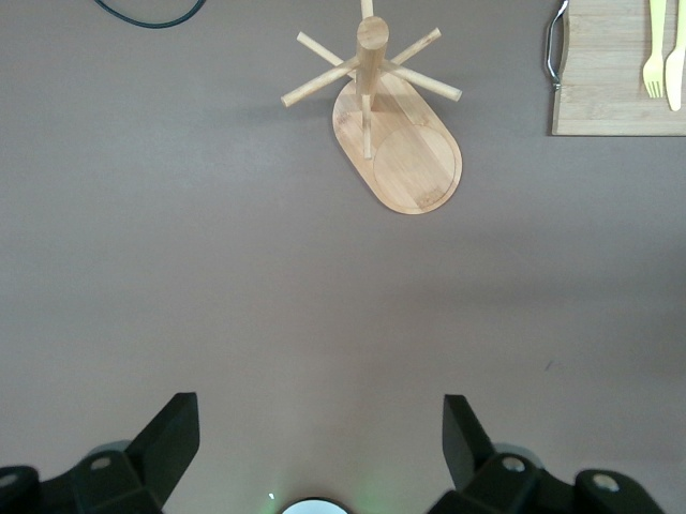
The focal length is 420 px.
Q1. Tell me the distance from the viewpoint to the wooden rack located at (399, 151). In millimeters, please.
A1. Roughly 600 millimeters

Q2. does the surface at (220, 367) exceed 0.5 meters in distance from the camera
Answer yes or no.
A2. Yes

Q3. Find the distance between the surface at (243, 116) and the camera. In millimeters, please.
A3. Roughly 602 millimeters

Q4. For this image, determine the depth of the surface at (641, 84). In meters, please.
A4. Roughly 0.569 meters

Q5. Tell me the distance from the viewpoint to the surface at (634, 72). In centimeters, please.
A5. Roughly 56.6 centimeters

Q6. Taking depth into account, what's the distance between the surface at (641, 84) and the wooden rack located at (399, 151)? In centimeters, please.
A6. Roughly 34.4 centimeters

